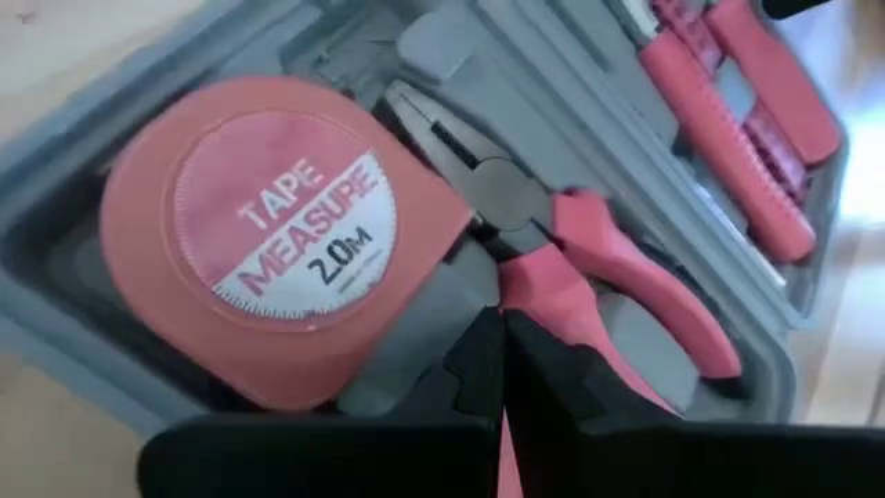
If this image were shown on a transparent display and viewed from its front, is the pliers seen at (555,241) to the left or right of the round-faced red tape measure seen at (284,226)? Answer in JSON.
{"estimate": "right"}
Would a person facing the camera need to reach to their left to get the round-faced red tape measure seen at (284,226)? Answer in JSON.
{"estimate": "no"}
